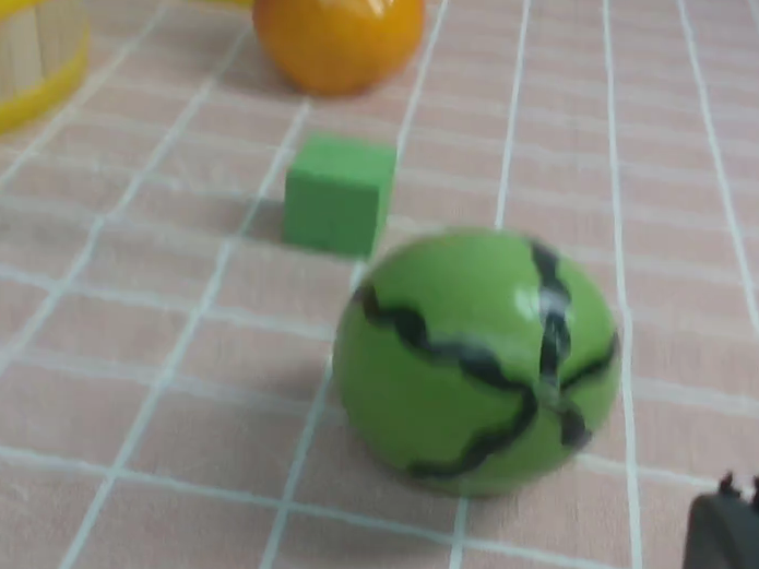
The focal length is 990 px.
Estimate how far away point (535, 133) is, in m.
0.466
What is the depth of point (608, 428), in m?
0.307
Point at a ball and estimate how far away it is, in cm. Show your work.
Location: (474, 354)
Opposite edges: (367, 442), (586, 275)
Size in the image = sqrt((586 - 367)^2 + (442 - 275)^2) = 275 px
True size: about 7.0 cm
Depth = focal length * true size / size in the image = 990 * 7.0 / 275 = 25.2 cm
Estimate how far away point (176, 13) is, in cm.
53.8
